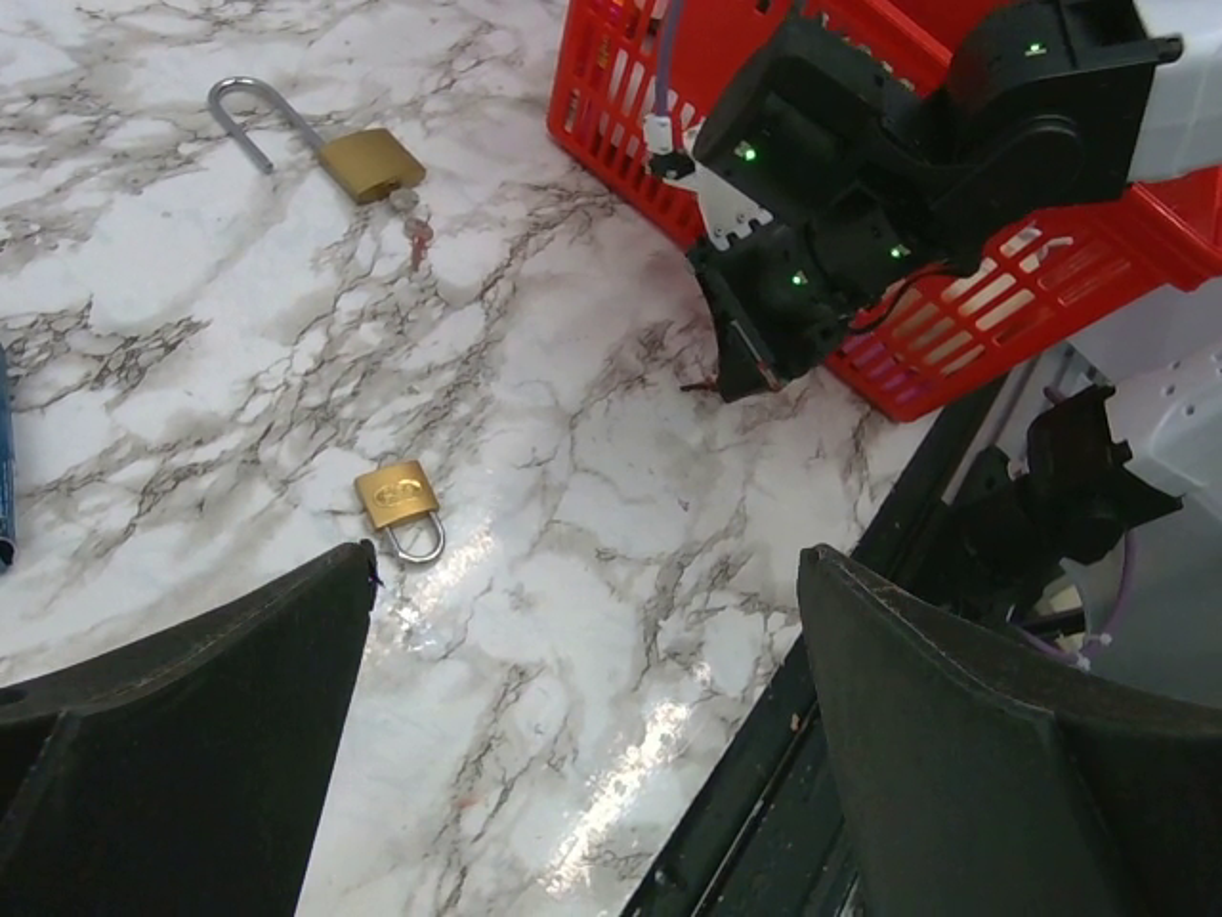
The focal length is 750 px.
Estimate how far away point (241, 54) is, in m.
0.525
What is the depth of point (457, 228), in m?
0.524
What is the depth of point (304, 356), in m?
0.433
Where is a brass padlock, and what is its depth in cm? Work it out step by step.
Pixel: (396, 495)
Edge pixels: (385, 469), (428, 563)
Apparent size = √((428 − 385)² + (563 − 469)²) = 103 px
Physical size ≈ 5.6 cm
Distance from the camera = focal length × physical size / apparent size = 750 × 5.6 / 103 = 40.8 cm
